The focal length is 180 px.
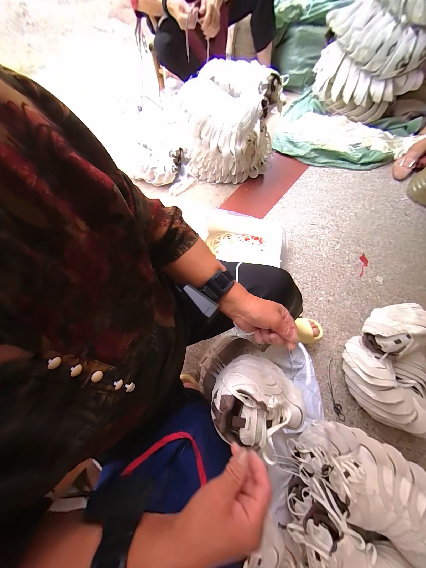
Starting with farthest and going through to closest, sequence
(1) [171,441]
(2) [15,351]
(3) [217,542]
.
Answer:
(1) [171,441] > (3) [217,542] > (2) [15,351]

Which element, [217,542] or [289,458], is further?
[289,458]

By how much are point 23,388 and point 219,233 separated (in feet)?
2.67

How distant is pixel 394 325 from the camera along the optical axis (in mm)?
652

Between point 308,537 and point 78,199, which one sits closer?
point 78,199

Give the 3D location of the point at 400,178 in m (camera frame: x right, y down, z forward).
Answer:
(1.001, -0.563, 0.983)

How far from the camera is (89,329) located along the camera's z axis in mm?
188

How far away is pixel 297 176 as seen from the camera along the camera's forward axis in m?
1.00

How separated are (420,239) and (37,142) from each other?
142.5 centimetres

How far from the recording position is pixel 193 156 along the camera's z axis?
997 mm

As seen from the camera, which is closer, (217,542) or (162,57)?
(217,542)

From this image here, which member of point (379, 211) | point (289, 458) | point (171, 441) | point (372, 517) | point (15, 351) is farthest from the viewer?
point (379, 211)

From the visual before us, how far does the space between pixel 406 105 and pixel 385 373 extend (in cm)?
136.1

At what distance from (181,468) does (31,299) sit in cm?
36.8

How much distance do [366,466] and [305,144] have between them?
53.56 inches

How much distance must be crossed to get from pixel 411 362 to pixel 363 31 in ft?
4.39

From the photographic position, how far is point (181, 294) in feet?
1.06

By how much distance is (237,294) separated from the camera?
31.9 cm

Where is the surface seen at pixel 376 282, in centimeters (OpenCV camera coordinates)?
(78.2, -0.7, 88.2)

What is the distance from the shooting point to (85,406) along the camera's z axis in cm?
18.6

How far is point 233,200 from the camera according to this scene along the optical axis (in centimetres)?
100.0

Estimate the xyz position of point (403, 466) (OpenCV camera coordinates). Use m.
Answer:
(0.523, 0.504, 0.508)

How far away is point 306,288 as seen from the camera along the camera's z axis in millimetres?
874
